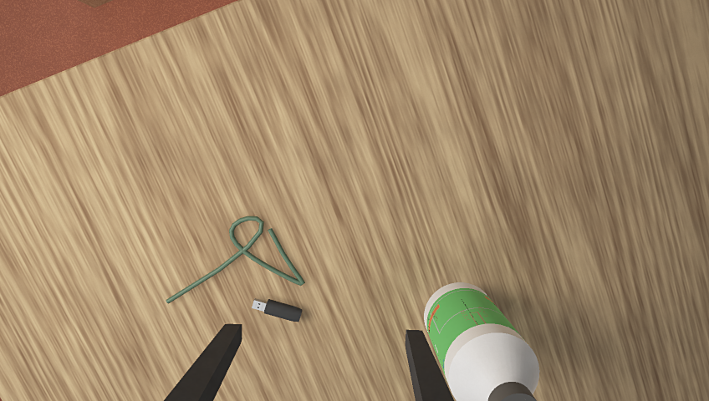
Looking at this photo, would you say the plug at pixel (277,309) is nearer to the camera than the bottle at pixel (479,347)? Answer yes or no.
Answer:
No
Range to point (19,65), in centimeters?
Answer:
99.1
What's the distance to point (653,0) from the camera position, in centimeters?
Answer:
38.6
